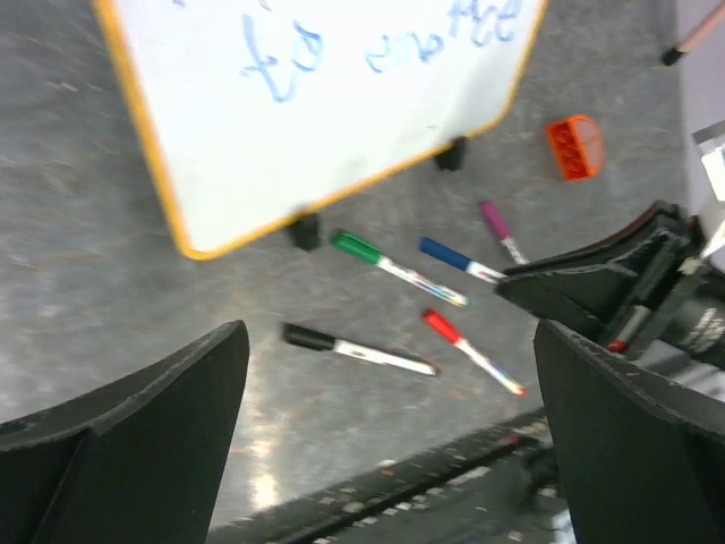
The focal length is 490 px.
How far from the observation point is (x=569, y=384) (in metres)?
0.118

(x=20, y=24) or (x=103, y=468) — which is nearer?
(x=103, y=468)

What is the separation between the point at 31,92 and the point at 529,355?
44.6cm

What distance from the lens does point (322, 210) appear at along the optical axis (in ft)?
1.235

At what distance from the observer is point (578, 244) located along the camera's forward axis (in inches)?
20.59

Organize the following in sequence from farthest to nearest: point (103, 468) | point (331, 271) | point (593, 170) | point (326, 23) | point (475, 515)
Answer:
point (593, 170)
point (475, 515)
point (331, 271)
point (326, 23)
point (103, 468)

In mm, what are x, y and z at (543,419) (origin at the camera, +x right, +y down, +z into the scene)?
(189, 154, 497)

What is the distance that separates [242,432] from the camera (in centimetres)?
34.6

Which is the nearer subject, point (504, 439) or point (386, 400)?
point (386, 400)

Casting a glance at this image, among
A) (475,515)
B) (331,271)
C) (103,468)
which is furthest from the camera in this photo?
(475,515)

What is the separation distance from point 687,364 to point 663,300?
46.3 centimetres

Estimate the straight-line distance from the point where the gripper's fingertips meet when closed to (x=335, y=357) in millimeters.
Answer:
239

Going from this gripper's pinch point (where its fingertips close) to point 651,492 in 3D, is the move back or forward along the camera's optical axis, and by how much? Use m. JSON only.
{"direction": "back", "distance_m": 0.070}

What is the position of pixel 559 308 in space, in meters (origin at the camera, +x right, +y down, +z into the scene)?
(0.137, 0.026, 0.331)

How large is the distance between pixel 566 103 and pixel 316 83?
35.4 cm

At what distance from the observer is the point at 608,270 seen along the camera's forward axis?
0.299 metres

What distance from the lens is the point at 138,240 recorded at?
31.6 cm

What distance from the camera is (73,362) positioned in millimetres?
299

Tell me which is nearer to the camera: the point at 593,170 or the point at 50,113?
the point at 50,113

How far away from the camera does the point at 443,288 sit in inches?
16.64

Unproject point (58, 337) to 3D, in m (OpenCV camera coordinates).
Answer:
(-0.176, 0.038, 0.296)

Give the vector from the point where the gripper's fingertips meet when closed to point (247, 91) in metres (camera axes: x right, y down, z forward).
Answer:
(-0.067, -0.110, 0.103)

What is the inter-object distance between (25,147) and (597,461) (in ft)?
1.064

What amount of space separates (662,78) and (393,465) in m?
0.585

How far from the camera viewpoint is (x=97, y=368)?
0.306m

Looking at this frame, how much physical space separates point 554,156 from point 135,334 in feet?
1.389

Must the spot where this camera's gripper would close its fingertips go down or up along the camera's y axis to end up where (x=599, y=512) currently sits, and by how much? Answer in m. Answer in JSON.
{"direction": "down", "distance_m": 0.032}
